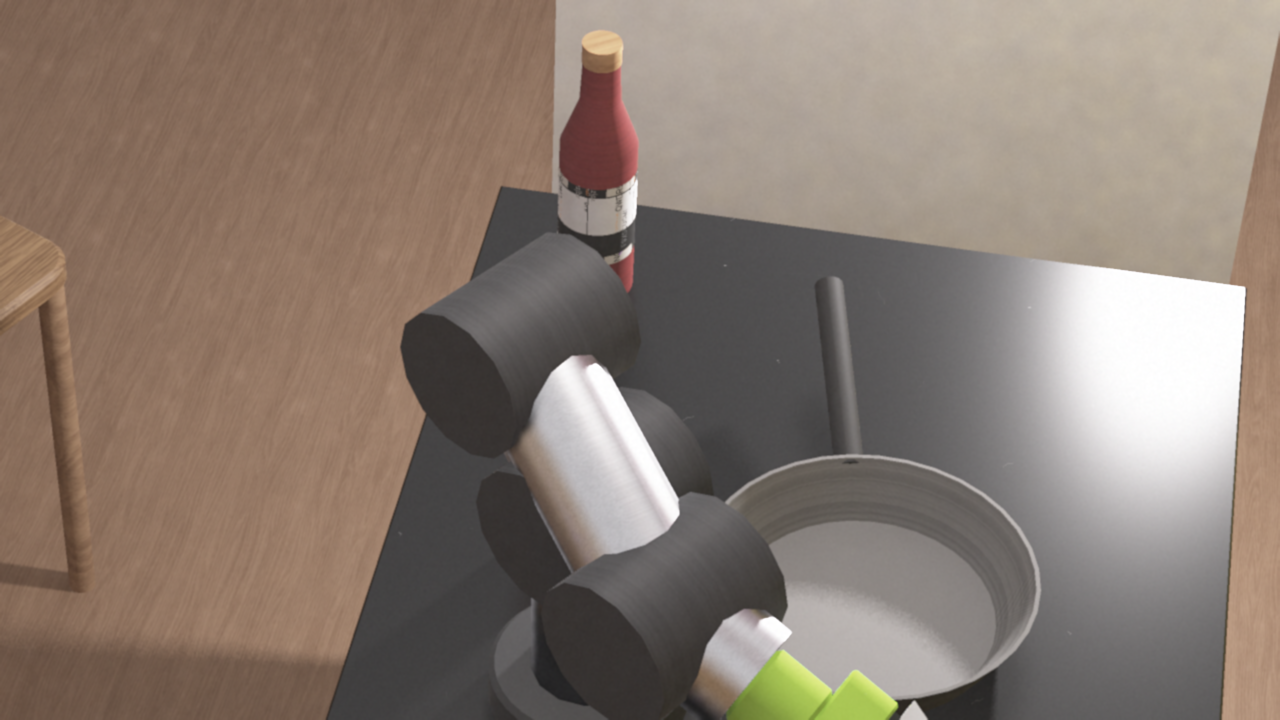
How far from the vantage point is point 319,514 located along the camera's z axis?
372.5 centimetres

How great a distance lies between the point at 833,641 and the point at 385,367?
5.394ft

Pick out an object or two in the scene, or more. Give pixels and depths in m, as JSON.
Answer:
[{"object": "bottle", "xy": [600, 160], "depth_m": 2.508}]

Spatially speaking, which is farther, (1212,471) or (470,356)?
(1212,471)

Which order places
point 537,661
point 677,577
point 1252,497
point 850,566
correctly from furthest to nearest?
point 1252,497 → point 850,566 → point 537,661 → point 677,577

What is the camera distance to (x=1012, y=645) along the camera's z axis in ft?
7.506

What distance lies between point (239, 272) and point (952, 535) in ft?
5.859

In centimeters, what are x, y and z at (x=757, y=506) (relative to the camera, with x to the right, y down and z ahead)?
(8.4, 10.5, 239.7)

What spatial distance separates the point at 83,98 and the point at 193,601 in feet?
3.001

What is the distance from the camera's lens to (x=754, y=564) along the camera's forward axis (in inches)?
81.35

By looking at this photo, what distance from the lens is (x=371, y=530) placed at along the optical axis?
3.709 metres

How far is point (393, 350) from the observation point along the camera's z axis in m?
3.934

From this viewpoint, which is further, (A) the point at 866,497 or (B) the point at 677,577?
(A) the point at 866,497

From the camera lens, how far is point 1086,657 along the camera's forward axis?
7.674 feet

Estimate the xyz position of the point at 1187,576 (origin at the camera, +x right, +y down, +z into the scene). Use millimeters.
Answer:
(394, 156, 2402)

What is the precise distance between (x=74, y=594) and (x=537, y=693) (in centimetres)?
147.6

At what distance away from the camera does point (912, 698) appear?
2.244m

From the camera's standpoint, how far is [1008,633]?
7.625 ft
